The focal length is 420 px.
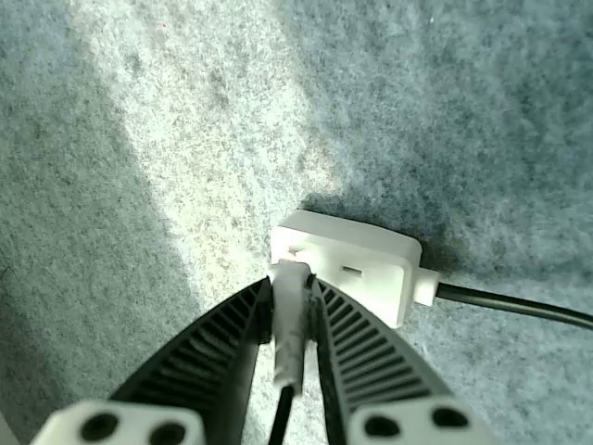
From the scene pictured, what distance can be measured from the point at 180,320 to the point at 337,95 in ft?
0.434

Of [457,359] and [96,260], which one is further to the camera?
[96,260]

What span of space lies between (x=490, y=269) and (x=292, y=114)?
0.082 metres

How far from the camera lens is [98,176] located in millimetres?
188

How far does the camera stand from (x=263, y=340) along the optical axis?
12.1 cm

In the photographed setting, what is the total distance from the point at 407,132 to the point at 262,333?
7.4 cm

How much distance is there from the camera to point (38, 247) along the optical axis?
0.743 feet

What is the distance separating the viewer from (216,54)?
5.64 inches

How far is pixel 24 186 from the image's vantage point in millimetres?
212

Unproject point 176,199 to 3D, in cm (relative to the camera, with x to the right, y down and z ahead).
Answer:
(-5.1, -1.0, 17.5)

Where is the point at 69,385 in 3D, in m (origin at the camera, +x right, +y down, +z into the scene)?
(-0.146, 0.104, 0.270)

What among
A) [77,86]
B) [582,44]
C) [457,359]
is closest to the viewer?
[582,44]

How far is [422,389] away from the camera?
8.3cm

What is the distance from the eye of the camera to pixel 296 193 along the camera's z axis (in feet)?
0.498

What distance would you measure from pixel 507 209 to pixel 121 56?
0.477ft

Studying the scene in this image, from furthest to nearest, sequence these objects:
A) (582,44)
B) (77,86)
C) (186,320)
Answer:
(186,320)
(77,86)
(582,44)

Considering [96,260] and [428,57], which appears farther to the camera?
[96,260]

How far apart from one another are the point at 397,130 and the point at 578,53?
49mm

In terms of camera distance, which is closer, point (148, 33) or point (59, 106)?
point (148, 33)

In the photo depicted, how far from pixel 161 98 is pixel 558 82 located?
0.130 m

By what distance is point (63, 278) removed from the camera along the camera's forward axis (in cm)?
22.8

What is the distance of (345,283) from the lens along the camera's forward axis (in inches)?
5.30

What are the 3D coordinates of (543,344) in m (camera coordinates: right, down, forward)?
(0.080, 0.039, 0.136)
